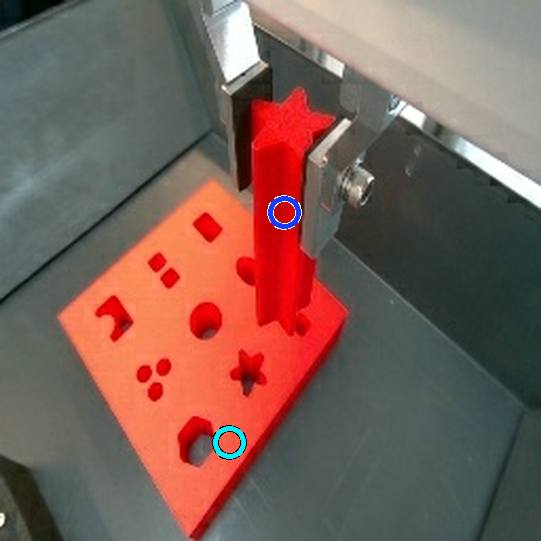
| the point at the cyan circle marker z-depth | 31 centimeters |
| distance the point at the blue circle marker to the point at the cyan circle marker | 23 centimeters |
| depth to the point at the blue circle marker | 14 centimeters |
